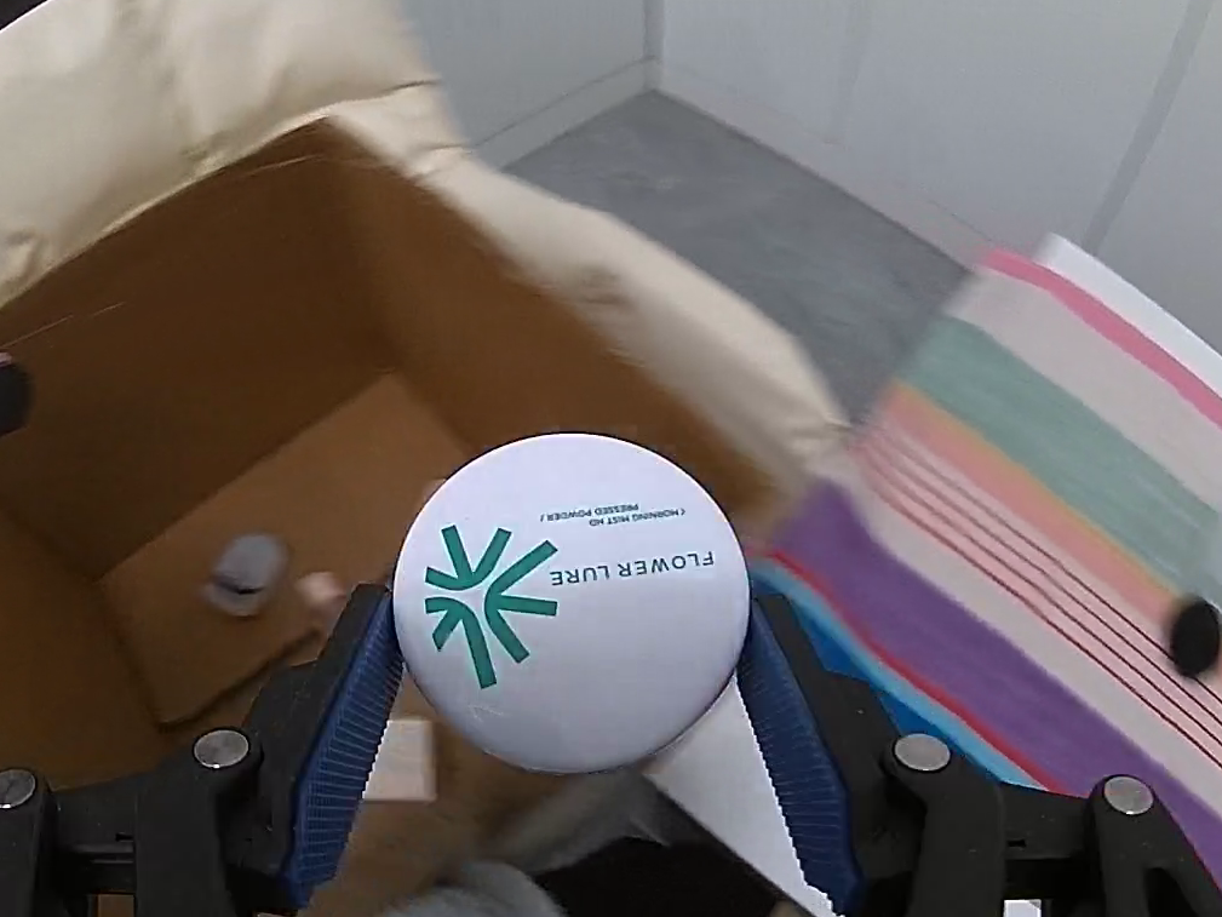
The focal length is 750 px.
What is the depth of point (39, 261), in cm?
40.7
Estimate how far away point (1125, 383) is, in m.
0.432
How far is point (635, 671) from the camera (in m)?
0.105
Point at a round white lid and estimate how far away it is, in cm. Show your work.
Location: (569, 588)
Edge pixels: (449, 479), (693, 722)
Apparent span = √((693 − 449)² + (722 − 479)²) = 344 px
Real span ≈ 5.4 cm
Distance from the camera = focal length × real span ÷ apparent span = 750 × 5.4 ÷ 344 = 11.8 cm
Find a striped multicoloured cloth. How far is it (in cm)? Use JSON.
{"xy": [999, 549], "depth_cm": 37.5}
